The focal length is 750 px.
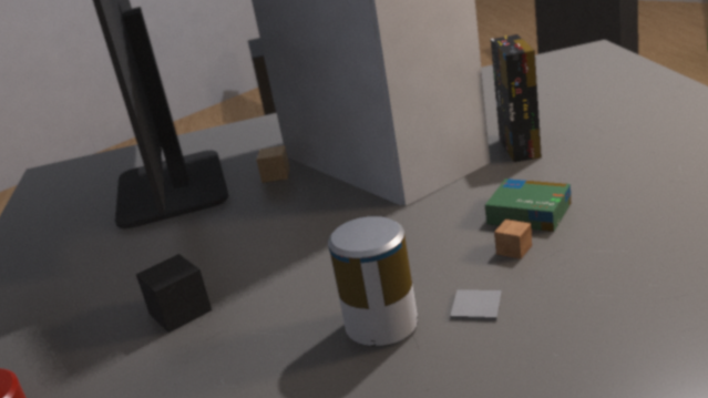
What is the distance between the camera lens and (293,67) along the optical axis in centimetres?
109.2

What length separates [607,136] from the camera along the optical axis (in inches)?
42.90

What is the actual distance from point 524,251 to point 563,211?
0.096 metres

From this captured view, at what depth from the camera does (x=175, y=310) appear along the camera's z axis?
2.689 feet

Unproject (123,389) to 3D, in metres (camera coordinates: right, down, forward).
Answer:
(-0.230, 0.190, 0.745)

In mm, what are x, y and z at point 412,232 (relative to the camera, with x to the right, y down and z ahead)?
(72, 41, 935)

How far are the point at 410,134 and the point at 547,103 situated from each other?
1.217 ft

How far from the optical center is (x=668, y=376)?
25.40 inches

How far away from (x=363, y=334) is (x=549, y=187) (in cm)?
32.7

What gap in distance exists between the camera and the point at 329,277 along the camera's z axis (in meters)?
0.871

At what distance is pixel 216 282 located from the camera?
35.58 inches

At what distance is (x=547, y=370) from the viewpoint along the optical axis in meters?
0.674

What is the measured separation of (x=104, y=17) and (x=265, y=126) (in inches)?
22.25

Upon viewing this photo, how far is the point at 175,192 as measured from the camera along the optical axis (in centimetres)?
114.4

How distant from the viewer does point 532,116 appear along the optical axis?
1.035 metres

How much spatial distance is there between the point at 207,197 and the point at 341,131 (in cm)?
22.6

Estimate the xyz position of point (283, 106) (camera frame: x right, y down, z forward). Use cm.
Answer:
(-11.0, -14.3, 116.6)
